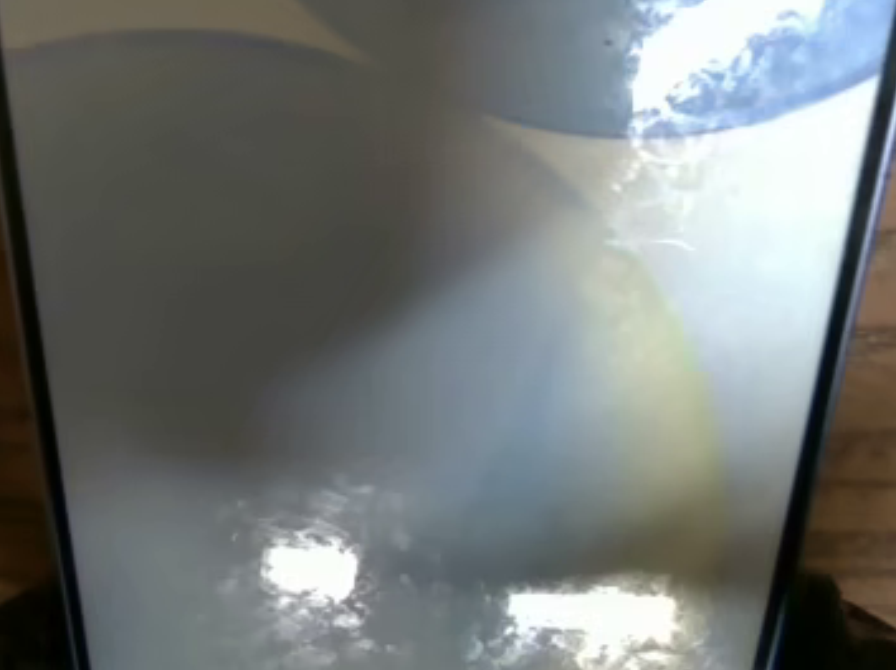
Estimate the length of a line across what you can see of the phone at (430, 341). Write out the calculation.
Physical size ≈ 7.4 cm
Edges: (26, 341), (846, 341)
Apparent size = 846 − 26 = 820 px
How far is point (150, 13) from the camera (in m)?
0.06
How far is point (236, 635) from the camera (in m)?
0.09
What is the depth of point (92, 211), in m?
0.07
